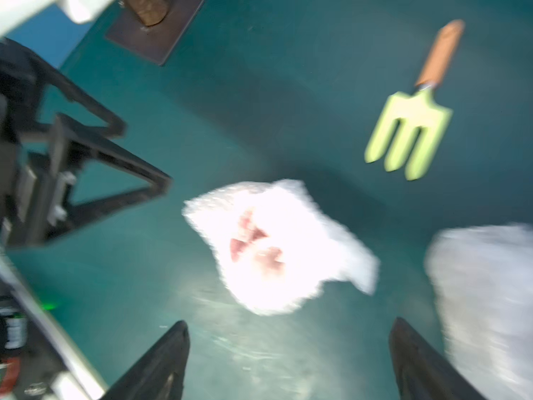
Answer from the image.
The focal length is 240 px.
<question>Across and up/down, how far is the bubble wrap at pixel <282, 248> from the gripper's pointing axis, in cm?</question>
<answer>Left: 0.2cm, then down: 3.9cm.</answer>
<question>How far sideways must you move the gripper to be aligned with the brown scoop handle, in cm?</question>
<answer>Right: 21.3cm.</answer>
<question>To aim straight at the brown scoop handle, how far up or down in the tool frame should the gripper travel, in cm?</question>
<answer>Up: 13.4cm.</answer>
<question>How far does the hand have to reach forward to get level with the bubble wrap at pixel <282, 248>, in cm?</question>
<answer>11.5cm.</answer>
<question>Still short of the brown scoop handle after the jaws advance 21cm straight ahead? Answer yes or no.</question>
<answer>Yes.</answer>
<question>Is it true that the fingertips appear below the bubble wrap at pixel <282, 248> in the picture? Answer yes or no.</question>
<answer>Yes.</answer>
